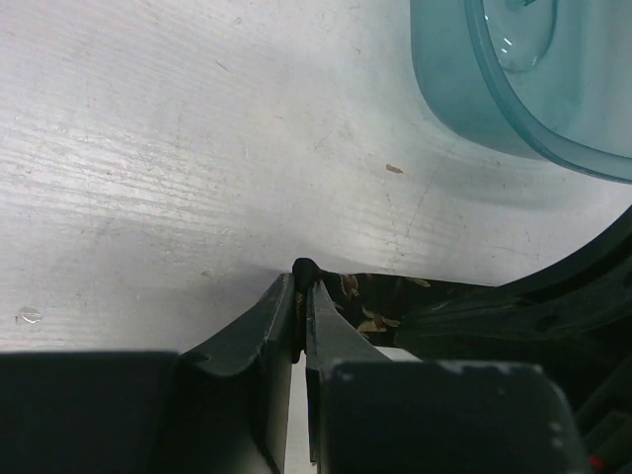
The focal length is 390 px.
How much distance separates the camera from pixel (x=568, y=238) in millimeters? Pixel (x=568, y=238) has a depth from the camera of 307 millimeters.
What's the distance to pixel (x=531, y=167) from the camera position in millimeters? The depth of pixel (x=531, y=167) is 286 millimeters.
If you measured straight from pixel (x=531, y=167) to pixel (x=568, y=238) with a ruler, what would you get in millimeters? Pixel (x=568, y=238) lies at a distance from pixel (x=531, y=167) of about 70 millimeters.
depth of pixel (x=261, y=109)
Measure in millimeters. Pixel (x=261, y=109) is at a depth of 194 millimeters.
What's the camera's distance to pixel (x=538, y=238) in millimeters? The distance between the lens and pixel (x=538, y=238) is 291 millimeters.
What depth does the camera see pixel (x=485, y=56) at in millimeters? The distance from the camera to pixel (x=485, y=56) is 154 millimeters.
How far from the camera would you say pixel (x=476, y=38) is in millimeters? Pixel (x=476, y=38) has a depth from the camera of 154 millimeters.
Measure how far pixel (x=261, y=109) and pixel (x=485, y=56) are from each other. Measure in millimeters. Straight-line distance, pixel (x=261, y=109) to pixel (x=485, y=56): 103 millimeters.
